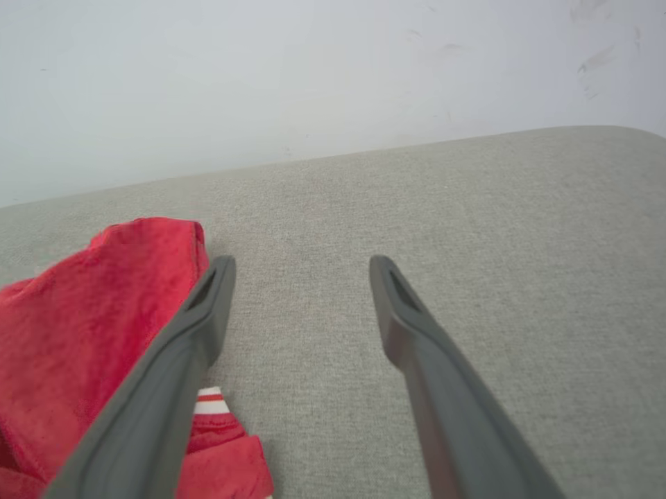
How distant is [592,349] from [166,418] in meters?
0.225

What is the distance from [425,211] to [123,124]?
54.2cm

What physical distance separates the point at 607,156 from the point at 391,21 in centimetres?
31.8

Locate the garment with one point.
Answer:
(84, 326)

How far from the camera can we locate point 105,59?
1.593 feet

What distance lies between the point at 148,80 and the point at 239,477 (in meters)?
0.577

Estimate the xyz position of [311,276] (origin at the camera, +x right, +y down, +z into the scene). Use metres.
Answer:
(-0.016, 0.021, 0.259)

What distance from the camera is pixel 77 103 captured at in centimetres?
52.8

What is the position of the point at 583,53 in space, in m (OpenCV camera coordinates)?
(0.356, -0.279, 0.495)

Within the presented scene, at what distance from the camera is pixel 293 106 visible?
1.770 feet

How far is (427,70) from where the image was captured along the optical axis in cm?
50.9

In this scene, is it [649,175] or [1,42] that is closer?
[649,175]

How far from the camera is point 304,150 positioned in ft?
1.926

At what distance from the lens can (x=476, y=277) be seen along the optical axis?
243 mm

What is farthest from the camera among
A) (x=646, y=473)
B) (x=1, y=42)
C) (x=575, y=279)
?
(x=1, y=42)

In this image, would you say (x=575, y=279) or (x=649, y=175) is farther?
(x=649, y=175)

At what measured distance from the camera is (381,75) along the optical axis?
51.2cm

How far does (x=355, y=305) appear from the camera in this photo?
23.4 cm
